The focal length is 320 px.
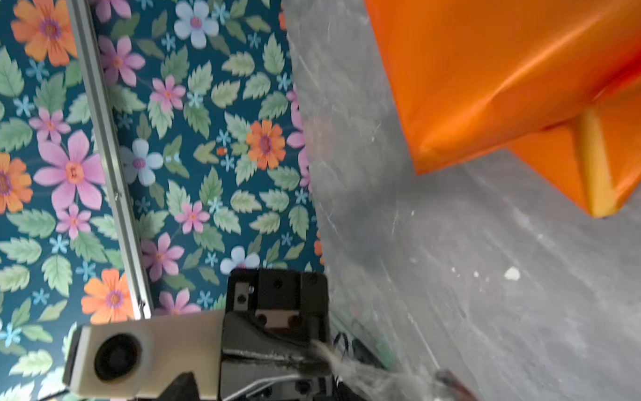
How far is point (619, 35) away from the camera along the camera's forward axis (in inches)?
3.86

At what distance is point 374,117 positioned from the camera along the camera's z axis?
1.241ft

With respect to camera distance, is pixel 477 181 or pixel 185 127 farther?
pixel 185 127

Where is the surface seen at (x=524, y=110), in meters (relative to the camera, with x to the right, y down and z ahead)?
(0.086, -0.035, 0.136)

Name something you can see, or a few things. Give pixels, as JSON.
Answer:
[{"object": "thin clear tape strip", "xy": [376, 374]}]

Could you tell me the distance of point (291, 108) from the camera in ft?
2.425

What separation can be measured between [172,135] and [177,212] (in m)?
0.156

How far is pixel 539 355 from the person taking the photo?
0.222 m

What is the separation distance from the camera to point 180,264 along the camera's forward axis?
2.226 ft

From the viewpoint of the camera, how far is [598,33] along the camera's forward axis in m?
0.099

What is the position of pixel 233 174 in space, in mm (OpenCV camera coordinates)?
(-196, -55, 707)

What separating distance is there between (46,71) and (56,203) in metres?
0.234

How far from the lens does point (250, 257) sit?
0.728 m

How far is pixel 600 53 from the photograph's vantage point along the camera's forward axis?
105mm

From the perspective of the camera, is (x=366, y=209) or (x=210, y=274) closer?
(x=366, y=209)

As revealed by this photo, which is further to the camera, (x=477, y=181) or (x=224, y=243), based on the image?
(x=224, y=243)

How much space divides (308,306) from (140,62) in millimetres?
647

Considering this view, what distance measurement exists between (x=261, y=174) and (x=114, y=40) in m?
0.383
